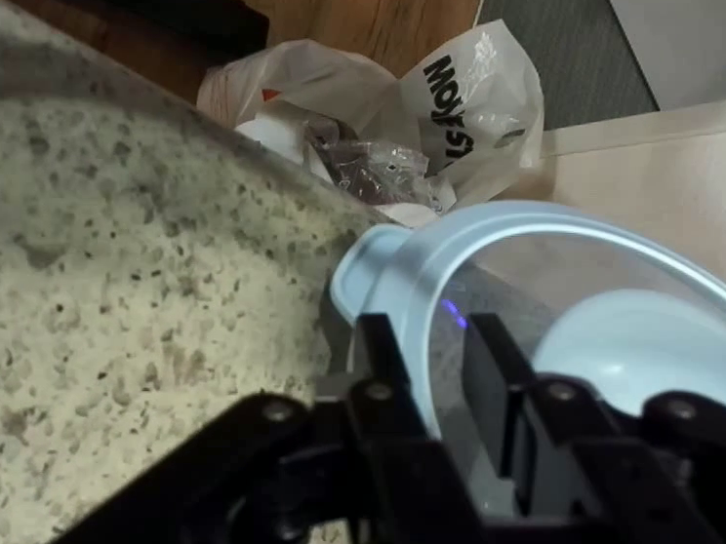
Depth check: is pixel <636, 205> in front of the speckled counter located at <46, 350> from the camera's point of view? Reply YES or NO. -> NO
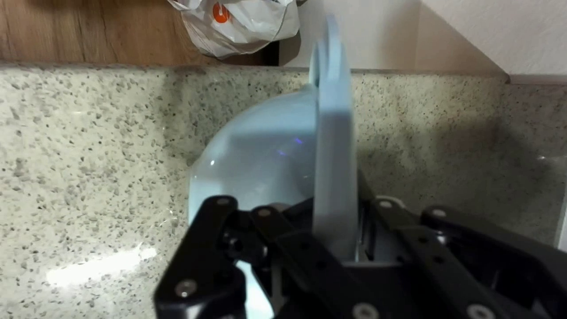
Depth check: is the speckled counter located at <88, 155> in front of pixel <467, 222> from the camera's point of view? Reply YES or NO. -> NO
